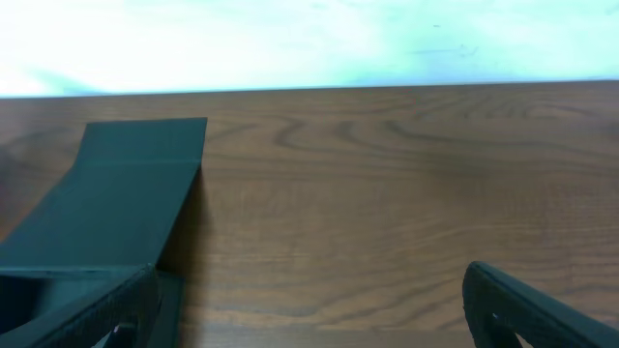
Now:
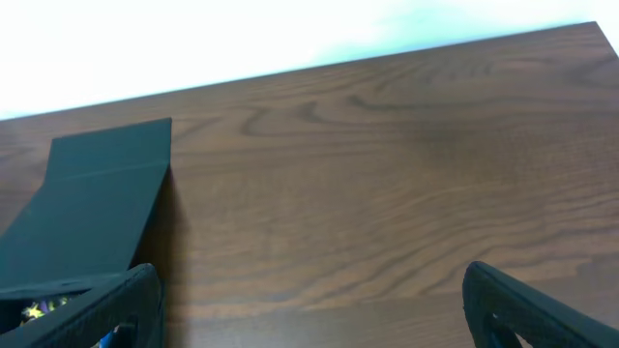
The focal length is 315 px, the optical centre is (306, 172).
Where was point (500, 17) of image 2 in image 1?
[544, 64]
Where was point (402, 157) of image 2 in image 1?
[433, 188]
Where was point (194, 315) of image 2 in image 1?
[210, 319]
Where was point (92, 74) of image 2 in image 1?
[137, 66]
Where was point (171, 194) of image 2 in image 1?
[199, 194]
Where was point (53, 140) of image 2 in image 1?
[88, 124]
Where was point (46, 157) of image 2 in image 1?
[80, 140]
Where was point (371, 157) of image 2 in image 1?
[403, 184]
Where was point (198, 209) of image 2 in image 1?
[225, 212]
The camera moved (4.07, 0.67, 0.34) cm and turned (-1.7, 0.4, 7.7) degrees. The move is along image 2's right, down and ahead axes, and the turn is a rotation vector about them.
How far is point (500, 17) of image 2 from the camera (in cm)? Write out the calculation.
In image 1: (544, 64)
Lens distortion: small
Corrected for the turn = (544, 64) rotated by (1.7, -0.4, -7.7) degrees = (526, 23)
Shift in x = 526 - 500 = 26 px
Pixels from centre = 526 - 306 = 220 px
Depth = (focal length * move right - pixels from centre * move ahead) / shift = (315 * 4.07 - 220 * 0.34) / 26 = (1282.05 - 74.8) / 26 = 1207.25 / 26 = 46.4 cm
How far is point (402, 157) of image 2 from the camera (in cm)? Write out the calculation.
In image 1: (433, 188)
Lens distortion: small
Corrected for the turn = (433, 188) rotated by (1.7, -0.4, -7.7) degrees = (431, 162)
Shift in x = 431 - 402 = 29 px
Pixels from centre = 431 - 306 = 125 px
Depth = (focal length * move right - pixels from centre * move ahead) / shift = (315 * 4.07 - 125 * 0.34) / 29 = (1282.05 - 42.5) / 29 = 1239.55 / 29 = 42.7 cm
